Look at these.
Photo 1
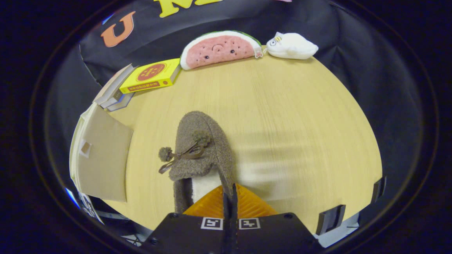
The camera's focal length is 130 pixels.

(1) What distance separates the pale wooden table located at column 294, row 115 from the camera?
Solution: Approximately 10.0 in
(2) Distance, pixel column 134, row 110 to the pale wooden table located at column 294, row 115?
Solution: Approximately 20.1 in
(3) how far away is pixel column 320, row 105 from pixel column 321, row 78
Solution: Approximately 7.1 in
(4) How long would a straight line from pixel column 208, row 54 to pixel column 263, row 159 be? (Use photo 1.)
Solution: Approximately 16.4 in
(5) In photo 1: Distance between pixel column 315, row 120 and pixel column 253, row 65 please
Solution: Approximately 12.1 in
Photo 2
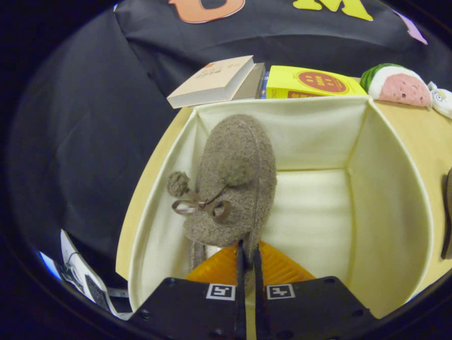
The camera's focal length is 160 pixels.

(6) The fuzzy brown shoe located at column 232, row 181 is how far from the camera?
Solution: Approximately 5.1 in
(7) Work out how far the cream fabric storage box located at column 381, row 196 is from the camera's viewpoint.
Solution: Approximately 3.9 in
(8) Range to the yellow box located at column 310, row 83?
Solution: Approximately 11.6 in
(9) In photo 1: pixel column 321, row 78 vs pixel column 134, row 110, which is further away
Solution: Pixel column 134, row 110
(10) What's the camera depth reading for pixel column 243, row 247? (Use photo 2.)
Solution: Approximately 4.4 in
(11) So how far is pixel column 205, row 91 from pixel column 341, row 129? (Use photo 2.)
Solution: Approximately 10.6 in
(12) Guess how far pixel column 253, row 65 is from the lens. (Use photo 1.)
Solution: Approximately 15.8 in
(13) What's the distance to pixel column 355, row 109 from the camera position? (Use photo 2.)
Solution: Approximately 4.3 in
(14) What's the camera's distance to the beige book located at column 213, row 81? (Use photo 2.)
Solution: Approximately 12.4 in
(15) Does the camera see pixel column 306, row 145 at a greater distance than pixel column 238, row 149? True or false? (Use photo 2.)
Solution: True
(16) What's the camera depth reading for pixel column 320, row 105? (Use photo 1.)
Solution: Approximately 10.1 in
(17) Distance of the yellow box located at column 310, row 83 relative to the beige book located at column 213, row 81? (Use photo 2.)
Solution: Approximately 8.8 in
